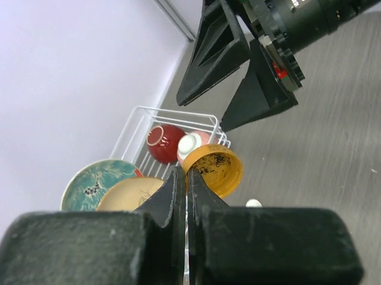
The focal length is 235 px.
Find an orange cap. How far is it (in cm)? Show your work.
Location: (214, 169)
Endpoints: (192, 151), (239, 183)
Apparent size = sqrt((239 - 192)^2 + (183 - 151)^2) = 57 px
True size: about 4.1 cm
Distance = focal length * true size / apparent size = 235 * 4.1 / 57 = 16.9 cm
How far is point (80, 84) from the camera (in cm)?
63.7
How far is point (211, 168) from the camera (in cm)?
16.5
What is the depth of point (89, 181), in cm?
55.7
